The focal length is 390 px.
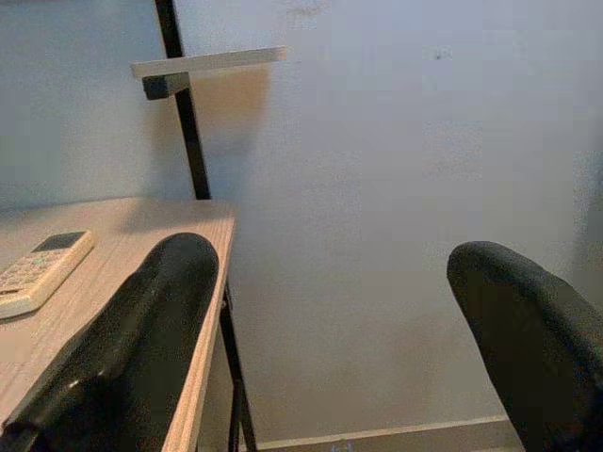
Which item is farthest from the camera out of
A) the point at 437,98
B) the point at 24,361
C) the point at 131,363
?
the point at 437,98

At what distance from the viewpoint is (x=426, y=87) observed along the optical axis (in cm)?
53.2

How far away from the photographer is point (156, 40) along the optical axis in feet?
1.54

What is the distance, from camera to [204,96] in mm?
510

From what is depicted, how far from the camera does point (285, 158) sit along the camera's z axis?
56.0 cm

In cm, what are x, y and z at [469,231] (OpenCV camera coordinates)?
(27.7, 0.7, 63.4)

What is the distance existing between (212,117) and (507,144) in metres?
0.43

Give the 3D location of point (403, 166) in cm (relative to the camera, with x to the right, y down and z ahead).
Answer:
(15.2, -9.2, 58.0)

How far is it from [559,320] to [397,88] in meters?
0.52

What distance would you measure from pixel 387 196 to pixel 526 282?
21.06 inches

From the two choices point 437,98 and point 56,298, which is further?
point 437,98

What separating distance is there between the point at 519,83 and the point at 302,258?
0.41 metres

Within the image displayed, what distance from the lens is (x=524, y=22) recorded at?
50.4 centimetres

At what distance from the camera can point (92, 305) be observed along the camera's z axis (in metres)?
0.31

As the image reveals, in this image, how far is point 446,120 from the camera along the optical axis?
0.55 m

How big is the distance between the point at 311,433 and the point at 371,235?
48.4 centimetres

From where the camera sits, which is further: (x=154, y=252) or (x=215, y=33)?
(x=215, y=33)

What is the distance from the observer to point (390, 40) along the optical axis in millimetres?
502

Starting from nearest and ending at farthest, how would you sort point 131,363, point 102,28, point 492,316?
point 131,363, point 492,316, point 102,28

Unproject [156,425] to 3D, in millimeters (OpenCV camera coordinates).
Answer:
(-27, 36, 70)

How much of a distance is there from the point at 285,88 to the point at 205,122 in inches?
4.67

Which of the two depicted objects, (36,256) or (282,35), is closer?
(36,256)

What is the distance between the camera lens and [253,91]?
1.686 feet
